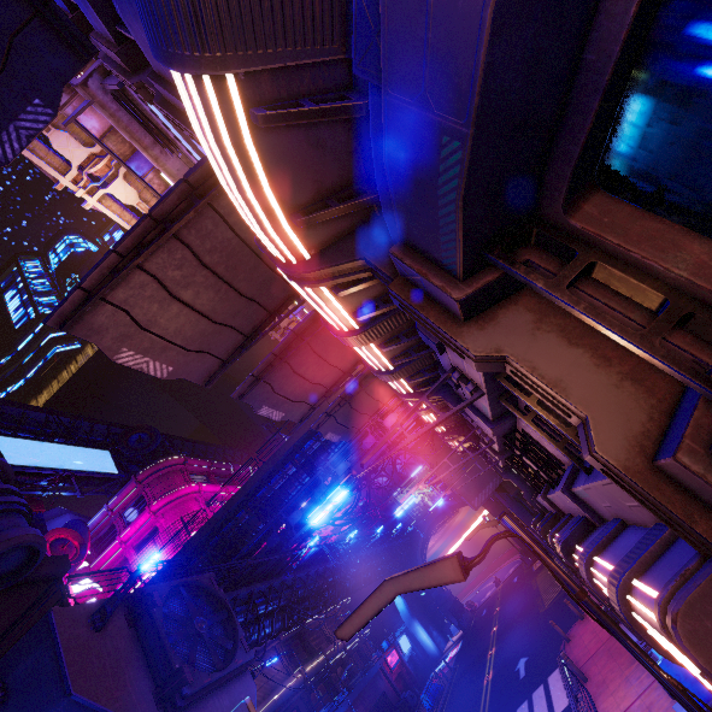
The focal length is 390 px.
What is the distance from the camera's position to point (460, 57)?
5.52 feet

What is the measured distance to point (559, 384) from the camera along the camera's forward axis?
2674 millimetres

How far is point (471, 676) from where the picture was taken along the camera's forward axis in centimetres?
2926

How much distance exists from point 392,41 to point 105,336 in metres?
7.45

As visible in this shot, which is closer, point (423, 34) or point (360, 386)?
point (423, 34)

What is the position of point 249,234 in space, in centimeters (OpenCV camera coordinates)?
(-218, -250, 790)

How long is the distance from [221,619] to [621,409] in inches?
778

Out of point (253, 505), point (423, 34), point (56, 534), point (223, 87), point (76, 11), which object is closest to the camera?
point (423, 34)

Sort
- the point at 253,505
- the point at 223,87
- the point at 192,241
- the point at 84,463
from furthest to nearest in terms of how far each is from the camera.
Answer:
the point at 84,463
the point at 253,505
the point at 192,241
the point at 223,87

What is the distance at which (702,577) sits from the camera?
2166 millimetres

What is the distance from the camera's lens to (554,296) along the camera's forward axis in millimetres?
2307

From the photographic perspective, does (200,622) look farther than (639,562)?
Yes

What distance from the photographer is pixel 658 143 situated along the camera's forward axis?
6.36ft

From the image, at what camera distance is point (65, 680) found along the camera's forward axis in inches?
466

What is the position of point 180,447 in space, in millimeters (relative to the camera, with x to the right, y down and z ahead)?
(-29582, 15351, 65029)

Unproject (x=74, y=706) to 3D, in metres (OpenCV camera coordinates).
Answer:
(-8.55, 10.63, 11.79)

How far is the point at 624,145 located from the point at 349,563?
41331 mm

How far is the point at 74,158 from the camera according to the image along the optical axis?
14.2 metres

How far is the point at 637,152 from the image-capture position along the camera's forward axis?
2038mm

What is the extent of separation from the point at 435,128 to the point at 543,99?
52cm

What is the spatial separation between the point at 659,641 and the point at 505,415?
177 inches

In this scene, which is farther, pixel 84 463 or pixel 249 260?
pixel 84 463

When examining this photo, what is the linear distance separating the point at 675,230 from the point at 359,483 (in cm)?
2839
